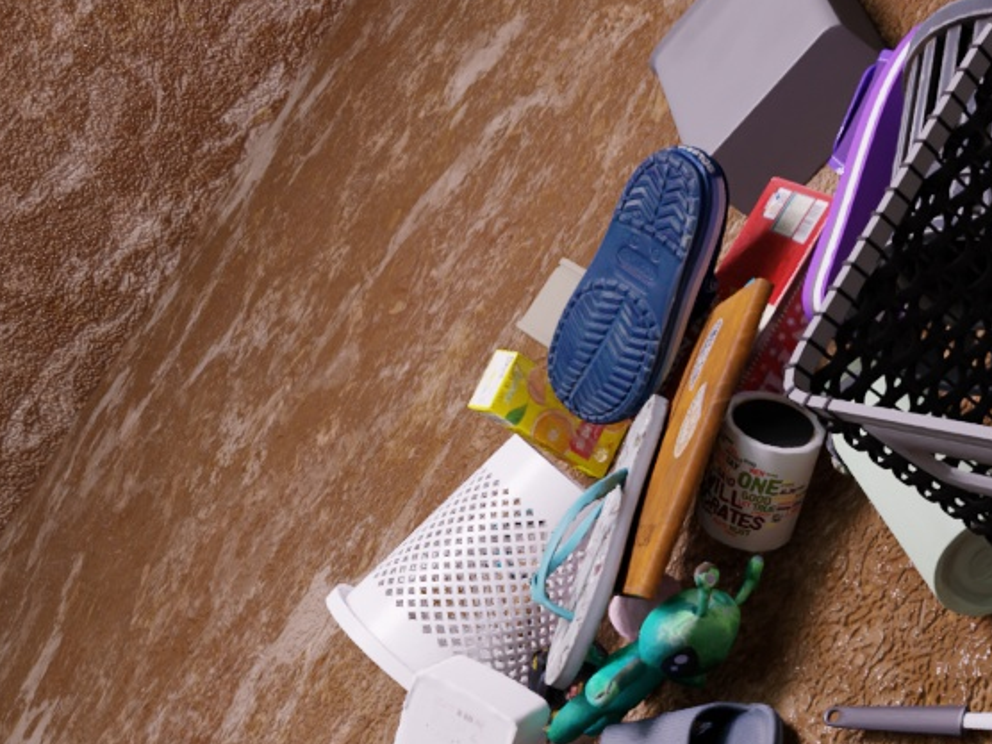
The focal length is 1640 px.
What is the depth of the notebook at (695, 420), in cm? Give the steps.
Edges: (752, 278), (633, 598)
Physical size parallel to the image plane ≈ 24.9 cm
Size in pixels = sqrt((752 - 633)^2 + (598 - 278)^2) = 341 px
Depth = focal length * physical size / size in pixels = 1640 * 24.9 / 341 = 119.8 cm
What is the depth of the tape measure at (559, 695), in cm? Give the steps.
Edges: (600, 642), (544, 699)
Physical size parallel to the image plane ≈ 6.2 cm
Size in pixels = sqrt((600 - 544)^2 + (699 - 642)^2) = 80 px
Depth = focal length * physical size / size in pixels = 1640 * 6.2 / 80 = 127.1 cm
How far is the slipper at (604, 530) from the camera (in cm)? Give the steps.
Edges: (653, 395), (554, 690)
Physical size parallel to the image plane ≈ 23.0 cm
Size in pixels = sqrt((653 - 554)^2 + (690 - 395)^2) = 311 px
Depth = focal length * physical size / size in pixels = 1640 * 23.0 / 311 = 121.3 cm
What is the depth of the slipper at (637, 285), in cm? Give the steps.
Edges: (707, 153), (582, 420)
Physical size parallel to the image plane ≈ 23.6 cm
Size in pixels = sqrt((707 - 582)^2 + (420 - 153)^2) = 295 px
Depth = focal length * physical size / size in pixels = 1640 * 23.6 / 295 = 131.2 cm
